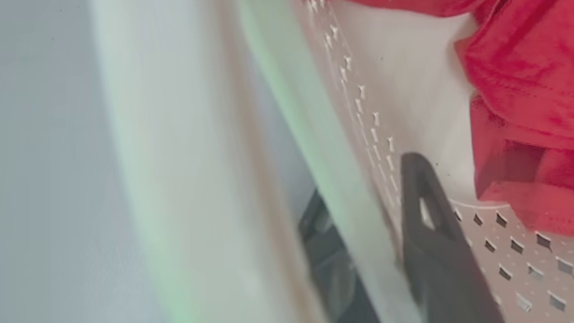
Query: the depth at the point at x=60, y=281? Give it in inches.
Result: 18.6 inches
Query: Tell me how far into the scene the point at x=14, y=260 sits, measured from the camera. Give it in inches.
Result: 18.4 inches
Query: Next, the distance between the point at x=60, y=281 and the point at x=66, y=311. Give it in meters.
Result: 0.033 meters
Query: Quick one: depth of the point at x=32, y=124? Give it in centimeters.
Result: 43.5 centimeters
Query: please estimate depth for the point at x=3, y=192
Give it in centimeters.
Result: 45.1 centimeters
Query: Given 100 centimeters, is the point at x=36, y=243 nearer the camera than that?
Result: Yes
